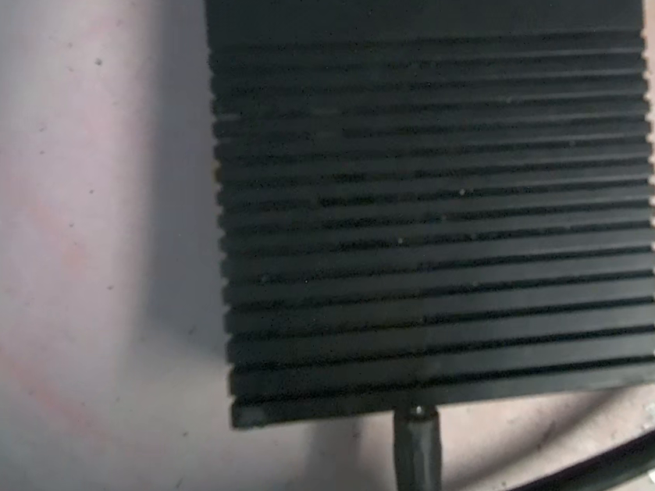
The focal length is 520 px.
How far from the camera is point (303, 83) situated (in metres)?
0.083

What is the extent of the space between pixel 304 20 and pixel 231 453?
0.258ft

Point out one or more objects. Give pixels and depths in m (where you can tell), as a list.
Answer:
- switch (432, 192)
- small black barrel plug (417, 448): 0.085 m

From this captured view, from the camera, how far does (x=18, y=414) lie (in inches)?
4.48

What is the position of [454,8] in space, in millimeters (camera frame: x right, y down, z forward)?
(21, -36, 82)

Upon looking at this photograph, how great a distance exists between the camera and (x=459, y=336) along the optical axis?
0.078m

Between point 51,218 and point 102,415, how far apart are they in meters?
0.037

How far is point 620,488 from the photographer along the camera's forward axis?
10.8cm

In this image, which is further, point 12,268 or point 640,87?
point 12,268

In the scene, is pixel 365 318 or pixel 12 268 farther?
pixel 12 268

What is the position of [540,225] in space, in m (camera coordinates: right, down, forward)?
(0.035, -0.003, 0.080)

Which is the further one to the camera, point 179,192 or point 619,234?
point 179,192

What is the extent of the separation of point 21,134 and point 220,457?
0.069m

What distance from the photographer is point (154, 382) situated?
0.366 ft

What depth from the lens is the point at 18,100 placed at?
10.9 cm

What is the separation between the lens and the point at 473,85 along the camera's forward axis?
0.083 metres

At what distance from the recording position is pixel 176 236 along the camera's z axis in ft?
0.357
